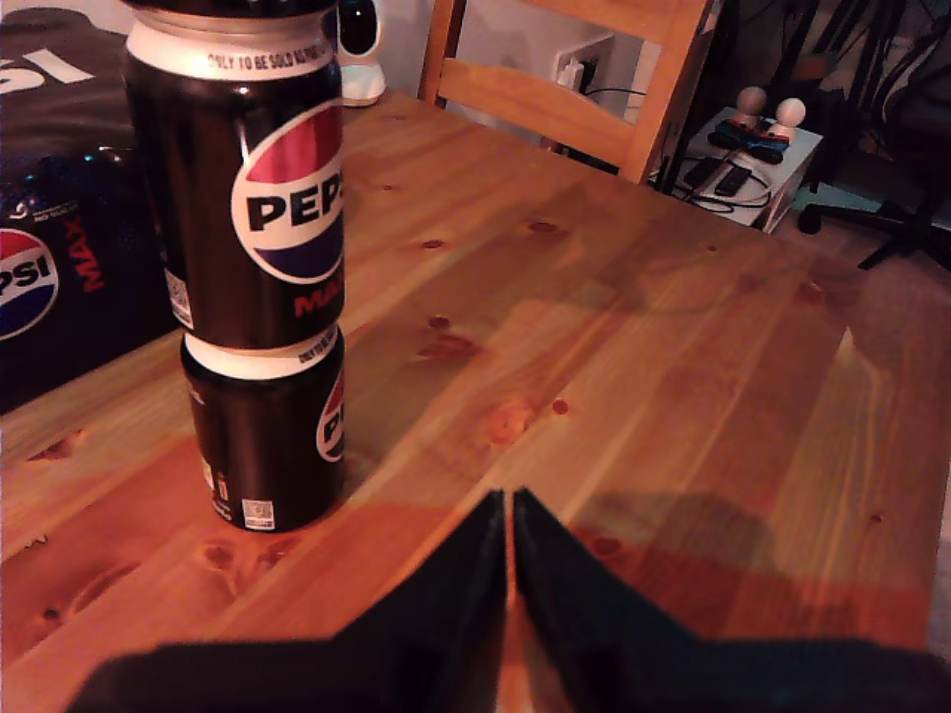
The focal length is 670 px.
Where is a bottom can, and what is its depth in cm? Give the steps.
Pixel: (265, 409)
Opposite edges: (197, 435), (342, 425)
Size in the image = √((342 − 197)² + (435 − 425)²) = 145 px
Real size ≈ 6.0 cm
Distance = focal length × real size ÷ size in the image = 670 × 6.0 ÷ 145 = 27.7 cm
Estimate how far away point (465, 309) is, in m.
0.490
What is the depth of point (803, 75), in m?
2.473
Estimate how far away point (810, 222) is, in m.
2.380
